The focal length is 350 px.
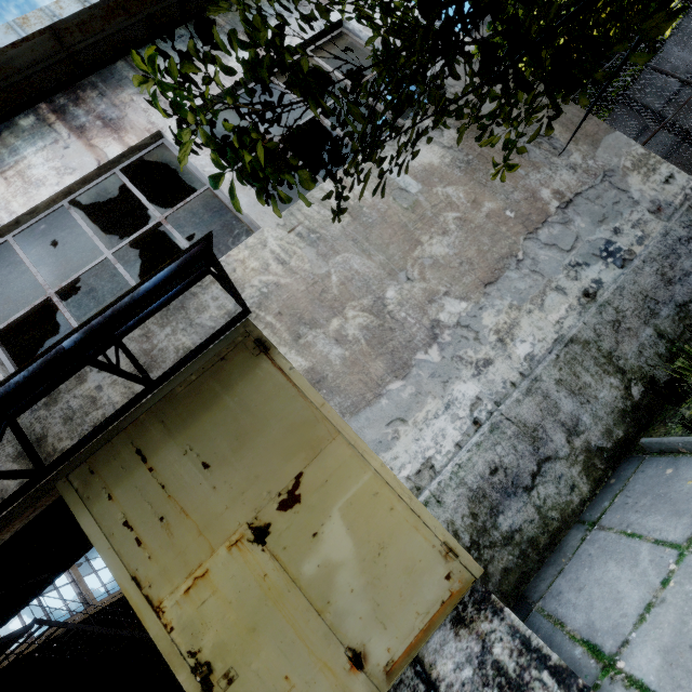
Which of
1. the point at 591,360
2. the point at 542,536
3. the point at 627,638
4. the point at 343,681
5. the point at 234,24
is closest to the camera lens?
the point at 627,638

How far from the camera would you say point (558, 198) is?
5.20 metres

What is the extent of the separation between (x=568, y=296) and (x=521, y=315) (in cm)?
72

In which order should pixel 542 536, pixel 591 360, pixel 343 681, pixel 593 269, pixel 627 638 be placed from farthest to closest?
pixel 593 269, pixel 591 360, pixel 542 536, pixel 343 681, pixel 627 638

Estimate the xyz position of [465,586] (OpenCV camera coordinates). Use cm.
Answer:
(124, 250, 359)

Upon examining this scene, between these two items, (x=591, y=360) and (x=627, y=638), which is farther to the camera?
(x=591, y=360)

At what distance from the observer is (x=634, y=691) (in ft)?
6.99

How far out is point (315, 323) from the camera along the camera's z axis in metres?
4.55

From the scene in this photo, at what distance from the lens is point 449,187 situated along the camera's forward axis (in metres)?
5.26

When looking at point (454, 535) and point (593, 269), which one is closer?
point (454, 535)

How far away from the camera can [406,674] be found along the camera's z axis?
3332mm

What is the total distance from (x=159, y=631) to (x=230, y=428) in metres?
2.05

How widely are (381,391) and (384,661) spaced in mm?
2670

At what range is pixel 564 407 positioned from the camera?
4203mm

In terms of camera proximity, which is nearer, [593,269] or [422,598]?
[422,598]

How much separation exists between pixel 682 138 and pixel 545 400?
9.24 m

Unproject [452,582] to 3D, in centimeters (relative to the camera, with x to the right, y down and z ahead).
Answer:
(111, 246, 360)

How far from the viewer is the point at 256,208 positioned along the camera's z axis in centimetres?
515

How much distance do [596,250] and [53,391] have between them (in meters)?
7.44

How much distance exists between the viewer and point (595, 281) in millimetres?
4750

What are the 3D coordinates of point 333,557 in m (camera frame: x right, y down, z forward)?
(-0.13, 2.25, 3.68)

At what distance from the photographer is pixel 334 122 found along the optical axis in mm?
10414

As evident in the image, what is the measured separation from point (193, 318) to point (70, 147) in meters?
3.79
